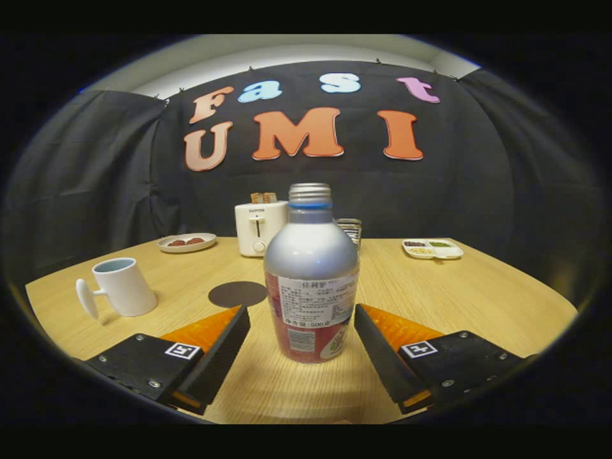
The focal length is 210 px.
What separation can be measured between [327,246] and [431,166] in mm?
911

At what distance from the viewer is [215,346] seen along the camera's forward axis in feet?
0.274

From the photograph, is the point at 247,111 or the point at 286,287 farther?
the point at 247,111

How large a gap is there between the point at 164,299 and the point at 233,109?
1.022 meters

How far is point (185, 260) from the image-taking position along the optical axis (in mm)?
515

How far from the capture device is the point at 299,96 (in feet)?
2.588

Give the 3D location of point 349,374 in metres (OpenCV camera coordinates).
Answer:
(0.044, 0.161, 0.153)

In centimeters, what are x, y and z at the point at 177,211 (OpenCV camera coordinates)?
(-69.6, -12.1, 98.2)

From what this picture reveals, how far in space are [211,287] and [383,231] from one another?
30.07 inches

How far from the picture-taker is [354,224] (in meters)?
0.654

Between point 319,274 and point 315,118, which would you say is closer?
point 319,274

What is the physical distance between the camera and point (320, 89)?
0.762 meters

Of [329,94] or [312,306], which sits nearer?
[312,306]

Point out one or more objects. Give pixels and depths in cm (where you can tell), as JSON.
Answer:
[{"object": "small plate", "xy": [187, 242]}, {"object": "silver bottle", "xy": [310, 280], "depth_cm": 13.3}, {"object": "white cup", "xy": [123, 287], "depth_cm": 20.6}, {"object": "metal rack", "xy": [351, 229]}, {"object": "white toaster", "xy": [259, 227], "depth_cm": 53.7}, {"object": "dark round coaster", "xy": [238, 294], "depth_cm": 33.1}]

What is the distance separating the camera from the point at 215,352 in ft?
0.258

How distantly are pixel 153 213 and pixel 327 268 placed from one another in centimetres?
107.1

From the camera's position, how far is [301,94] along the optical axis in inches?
30.89

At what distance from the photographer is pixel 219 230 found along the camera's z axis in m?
1.031
